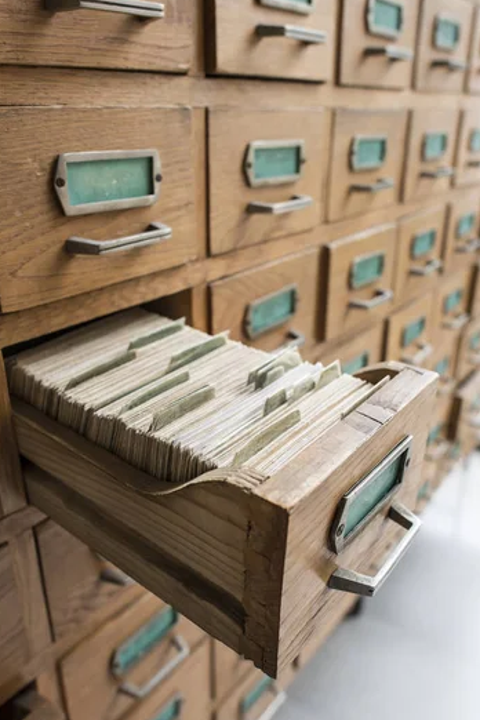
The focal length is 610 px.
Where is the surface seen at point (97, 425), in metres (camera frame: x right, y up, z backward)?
(-0.12, -0.05, -0.50)

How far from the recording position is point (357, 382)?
0.52m

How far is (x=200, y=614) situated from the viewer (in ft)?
1.44

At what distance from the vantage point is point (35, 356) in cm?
60

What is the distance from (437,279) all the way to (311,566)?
1.19 meters

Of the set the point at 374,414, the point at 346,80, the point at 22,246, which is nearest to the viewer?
the point at 374,414

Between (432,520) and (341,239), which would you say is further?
(432,520)

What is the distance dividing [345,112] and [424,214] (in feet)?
1.40

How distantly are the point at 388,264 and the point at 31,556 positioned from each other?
0.83 metres

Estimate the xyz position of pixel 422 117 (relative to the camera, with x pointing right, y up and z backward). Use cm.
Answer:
(35, 47, -118)

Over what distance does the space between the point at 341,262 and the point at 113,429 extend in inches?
24.7

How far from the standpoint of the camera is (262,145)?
0.76 meters

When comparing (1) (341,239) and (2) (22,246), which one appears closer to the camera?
(2) (22,246)

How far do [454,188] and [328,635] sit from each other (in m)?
1.16

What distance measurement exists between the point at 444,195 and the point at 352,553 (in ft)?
3.71

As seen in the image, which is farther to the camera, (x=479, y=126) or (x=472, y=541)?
(x=472, y=541)

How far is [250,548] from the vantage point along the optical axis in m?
0.37

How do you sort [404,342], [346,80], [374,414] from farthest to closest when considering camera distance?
[404,342], [346,80], [374,414]

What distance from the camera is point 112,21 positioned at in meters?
0.55

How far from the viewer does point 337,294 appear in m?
1.03

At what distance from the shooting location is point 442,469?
1.69 m

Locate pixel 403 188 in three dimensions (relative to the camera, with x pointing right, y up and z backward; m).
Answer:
(0.31, 0.33, -1.17)

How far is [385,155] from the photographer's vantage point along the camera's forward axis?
1073 mm
